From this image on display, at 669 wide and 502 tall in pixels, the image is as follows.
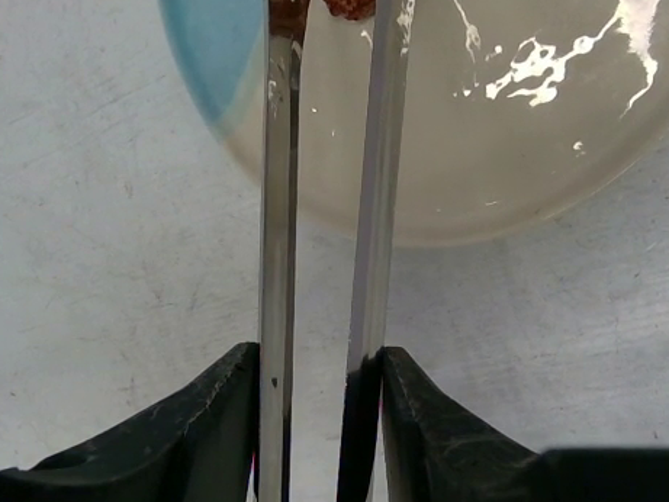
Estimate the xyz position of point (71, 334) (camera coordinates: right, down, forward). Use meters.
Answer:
(-0.148, 0.047, 0.318)

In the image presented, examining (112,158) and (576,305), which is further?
(112,158)

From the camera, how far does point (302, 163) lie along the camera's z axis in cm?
23.4

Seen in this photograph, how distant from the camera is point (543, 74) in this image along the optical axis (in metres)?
0.194

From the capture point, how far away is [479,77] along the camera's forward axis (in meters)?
0.202

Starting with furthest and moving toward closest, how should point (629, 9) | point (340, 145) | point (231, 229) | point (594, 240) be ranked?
point (231, 229), point (340, 145), point (594, 240), point (629, 9)

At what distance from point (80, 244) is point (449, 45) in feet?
0.690

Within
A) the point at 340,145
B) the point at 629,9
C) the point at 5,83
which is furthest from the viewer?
the point at 5,83

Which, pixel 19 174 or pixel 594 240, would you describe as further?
pixel 19 174

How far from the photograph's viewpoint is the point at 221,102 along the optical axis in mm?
242

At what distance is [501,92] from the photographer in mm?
200

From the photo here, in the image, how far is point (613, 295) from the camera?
204 millimetres

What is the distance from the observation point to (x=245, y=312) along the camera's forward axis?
268 millimetres

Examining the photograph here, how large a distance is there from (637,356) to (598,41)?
0.110 m

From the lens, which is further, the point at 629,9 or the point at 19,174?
the point at 19,174

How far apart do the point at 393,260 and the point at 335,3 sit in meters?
0.098

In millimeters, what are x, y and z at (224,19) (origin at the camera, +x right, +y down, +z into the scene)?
(-44, -92, 235)

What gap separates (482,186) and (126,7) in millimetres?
176

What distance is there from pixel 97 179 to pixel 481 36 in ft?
0.633

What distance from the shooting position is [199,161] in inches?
10.31

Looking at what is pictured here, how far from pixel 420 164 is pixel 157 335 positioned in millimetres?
164

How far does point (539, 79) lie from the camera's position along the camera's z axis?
19.5 centimetres

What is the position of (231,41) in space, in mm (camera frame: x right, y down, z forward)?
(-41, -84, 236)
